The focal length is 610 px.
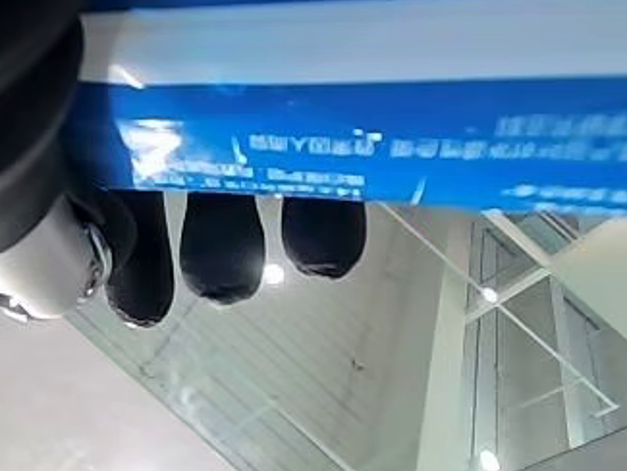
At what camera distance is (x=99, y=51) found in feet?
0.27

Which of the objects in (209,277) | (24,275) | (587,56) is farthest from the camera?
(209,277)

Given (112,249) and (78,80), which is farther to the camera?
(112,249)

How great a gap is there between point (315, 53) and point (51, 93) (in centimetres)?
3.3

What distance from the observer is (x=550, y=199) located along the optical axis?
78 millimetres

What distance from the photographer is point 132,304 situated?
0.13 m

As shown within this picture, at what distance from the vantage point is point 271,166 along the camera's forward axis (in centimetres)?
8.3

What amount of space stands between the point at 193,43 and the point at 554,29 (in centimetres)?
4.0

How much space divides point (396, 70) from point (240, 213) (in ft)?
0.29

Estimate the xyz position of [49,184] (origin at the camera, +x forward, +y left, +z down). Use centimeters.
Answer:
(8.0, 3.7, -0.7)

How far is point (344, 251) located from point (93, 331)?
58.6cm

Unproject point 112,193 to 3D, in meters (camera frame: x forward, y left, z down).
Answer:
(0.099, 0.034, -0.007)

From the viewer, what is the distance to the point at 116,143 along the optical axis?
0.288 ft

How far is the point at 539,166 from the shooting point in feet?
0.24

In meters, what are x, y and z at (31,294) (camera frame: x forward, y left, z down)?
(0.094, 0.046, 0.010)

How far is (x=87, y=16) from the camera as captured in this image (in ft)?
0.27

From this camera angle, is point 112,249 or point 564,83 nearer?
point 564,83

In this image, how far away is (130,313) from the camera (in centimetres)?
13.7

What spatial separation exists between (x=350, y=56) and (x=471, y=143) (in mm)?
16

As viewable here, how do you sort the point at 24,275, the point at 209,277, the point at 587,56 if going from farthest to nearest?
the point at 209,277 > the point at 24,275 > the point at 587,56

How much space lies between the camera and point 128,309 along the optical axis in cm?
13.2

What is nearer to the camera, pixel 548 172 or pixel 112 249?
pixel 548 172
